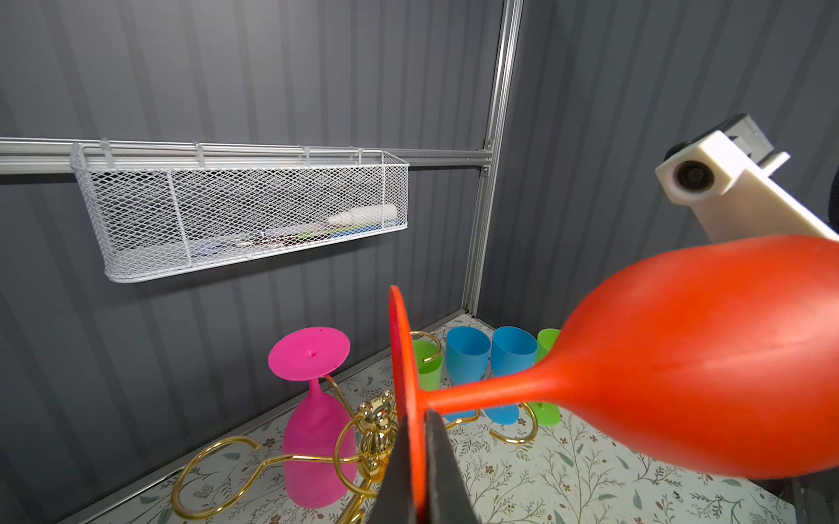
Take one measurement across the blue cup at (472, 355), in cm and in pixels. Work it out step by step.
Actual size ≈ 7.8 cm
Edge pixels: (445, 355), (489, 355)
Size in pixels = 489 - 445 = 44 px
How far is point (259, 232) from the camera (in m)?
0.392
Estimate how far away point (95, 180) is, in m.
0.262
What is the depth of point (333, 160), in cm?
51.0
